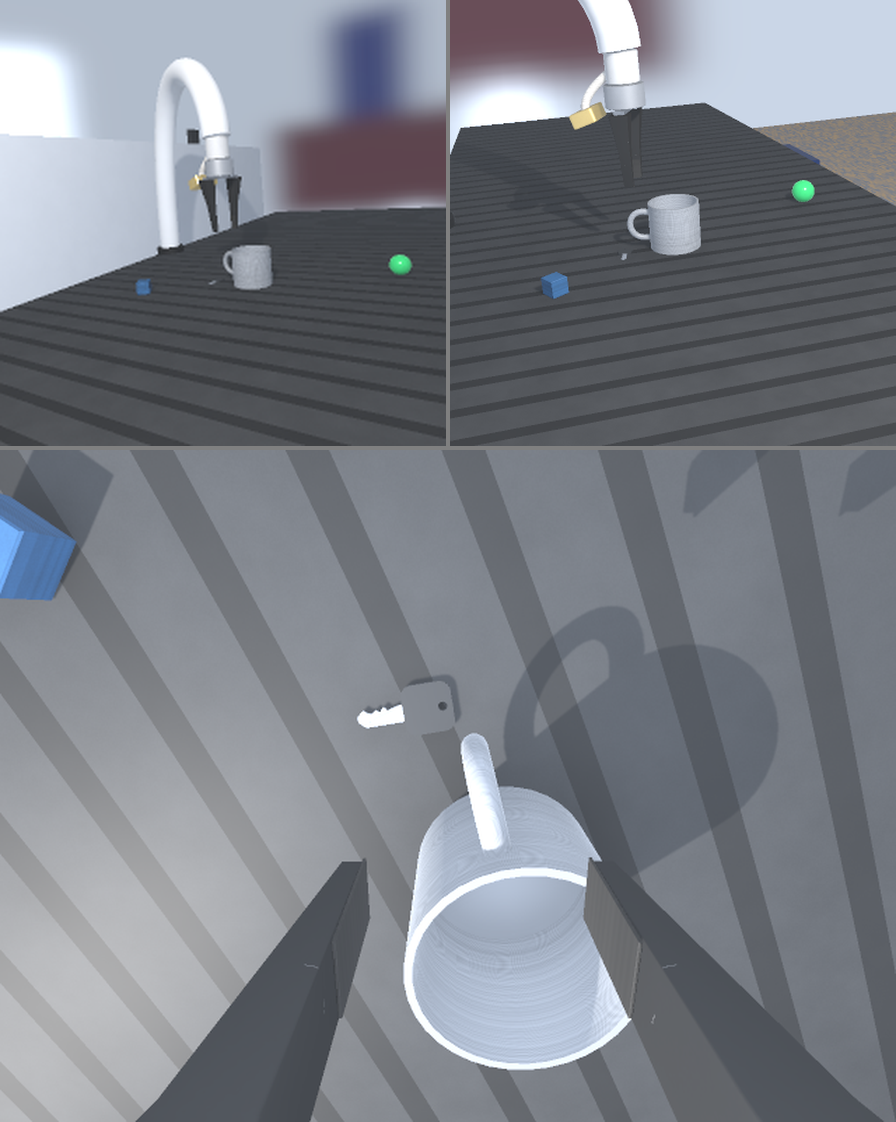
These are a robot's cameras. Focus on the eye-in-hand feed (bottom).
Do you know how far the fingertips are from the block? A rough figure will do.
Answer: 8 in
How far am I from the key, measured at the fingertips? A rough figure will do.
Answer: 5 in
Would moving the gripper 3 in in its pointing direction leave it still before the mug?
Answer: yes
